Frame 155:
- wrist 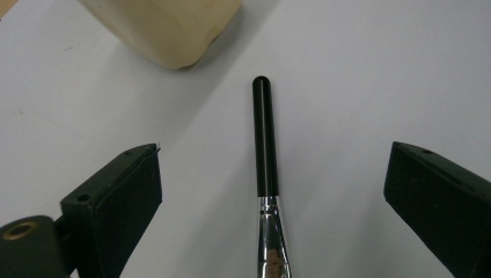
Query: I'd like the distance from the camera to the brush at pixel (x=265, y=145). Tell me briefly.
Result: I'd say 0.143m.
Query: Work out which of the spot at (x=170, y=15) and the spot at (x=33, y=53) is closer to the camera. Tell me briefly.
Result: Pretty sure it's the spot at (x=170, y=15).
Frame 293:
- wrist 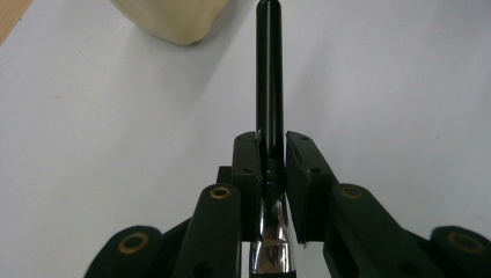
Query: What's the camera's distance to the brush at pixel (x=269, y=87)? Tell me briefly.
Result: Maybe 0.090m.
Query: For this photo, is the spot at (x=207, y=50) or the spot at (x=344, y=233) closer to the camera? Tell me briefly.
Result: The spot at (x=344, y=233) is in front.
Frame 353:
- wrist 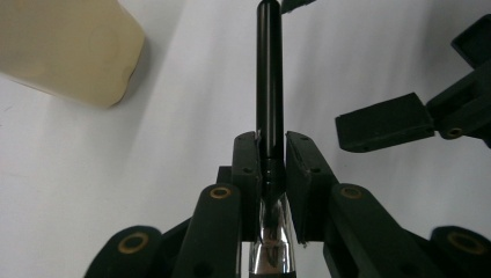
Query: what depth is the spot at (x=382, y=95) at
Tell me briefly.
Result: Roughly 0.186m from the viewpoint.
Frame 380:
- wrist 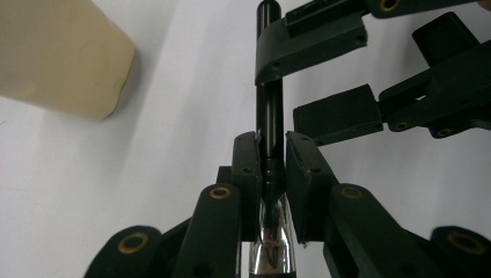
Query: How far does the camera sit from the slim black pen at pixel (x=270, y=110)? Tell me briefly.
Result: I'd say 0.088m.
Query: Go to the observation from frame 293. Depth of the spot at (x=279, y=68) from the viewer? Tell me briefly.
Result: Maybe 0.092m.
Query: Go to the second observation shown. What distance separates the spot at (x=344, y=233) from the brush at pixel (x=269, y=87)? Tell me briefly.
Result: roughly 0.053m
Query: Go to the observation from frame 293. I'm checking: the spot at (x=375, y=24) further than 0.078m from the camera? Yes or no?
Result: yes
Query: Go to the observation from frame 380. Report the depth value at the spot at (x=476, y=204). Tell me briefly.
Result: Estimated at 0.171m.
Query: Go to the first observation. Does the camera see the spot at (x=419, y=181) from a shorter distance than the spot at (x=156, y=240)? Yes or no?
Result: yes
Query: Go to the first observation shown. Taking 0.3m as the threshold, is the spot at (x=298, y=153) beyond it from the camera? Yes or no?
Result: no
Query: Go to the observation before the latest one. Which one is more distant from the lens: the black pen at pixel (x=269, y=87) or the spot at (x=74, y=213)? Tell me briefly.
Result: My answer is the spot at (x=74, y=213).
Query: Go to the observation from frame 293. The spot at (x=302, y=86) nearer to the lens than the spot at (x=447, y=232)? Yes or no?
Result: no
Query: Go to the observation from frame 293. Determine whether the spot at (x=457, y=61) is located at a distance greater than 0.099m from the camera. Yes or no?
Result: yes
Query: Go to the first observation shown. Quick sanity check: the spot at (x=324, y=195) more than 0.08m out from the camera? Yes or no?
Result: yes
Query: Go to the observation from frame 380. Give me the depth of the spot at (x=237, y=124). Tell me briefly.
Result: I'd estimate 0.203m.
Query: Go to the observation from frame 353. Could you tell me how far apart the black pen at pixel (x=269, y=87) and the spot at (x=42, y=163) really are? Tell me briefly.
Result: I'd say 0.232m.
